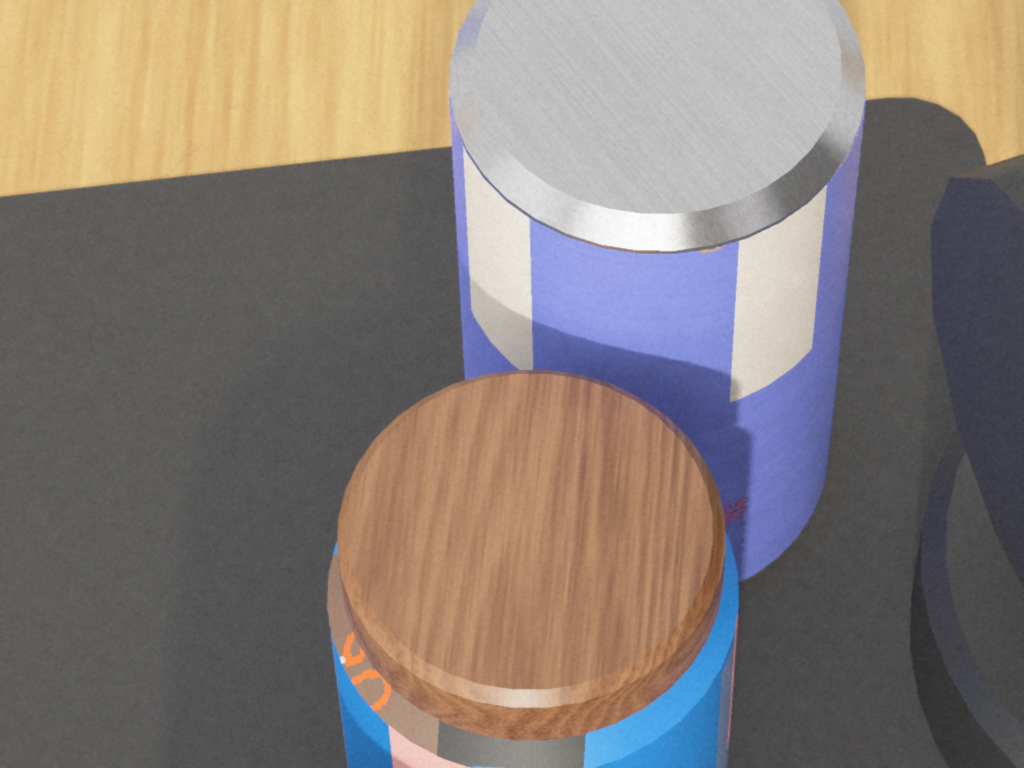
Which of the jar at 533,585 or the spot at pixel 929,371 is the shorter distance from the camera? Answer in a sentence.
Comparing the jar at 533,585 with the spot at pixel 929,371, the nearer to the camera is the jar at 533,585.
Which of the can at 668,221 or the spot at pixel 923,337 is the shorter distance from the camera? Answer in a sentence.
Comparing the can at 668,221 with the spot at pixel 923,337, the nearer to the camera is the can at 668,221.
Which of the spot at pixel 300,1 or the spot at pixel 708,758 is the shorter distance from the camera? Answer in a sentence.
Comparing the spot at pixel 300,1 with the spot at pixel 708,758, the nearer to the camera is the spot at pixel 708,758.
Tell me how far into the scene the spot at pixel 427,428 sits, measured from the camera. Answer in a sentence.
Seen from the camera, the spot at pixel 427,428 lies at a depth of 583 mm.
